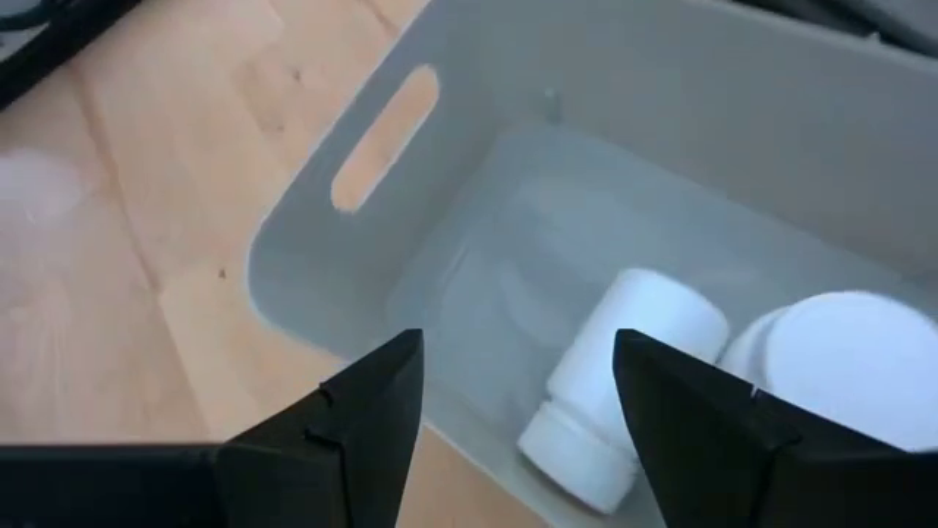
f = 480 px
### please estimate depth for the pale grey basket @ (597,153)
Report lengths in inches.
8 inches.

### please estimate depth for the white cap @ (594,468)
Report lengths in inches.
6 inches.

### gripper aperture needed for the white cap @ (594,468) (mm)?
21 millimetres.

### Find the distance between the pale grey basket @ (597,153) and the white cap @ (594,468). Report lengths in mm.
128 millimetres.

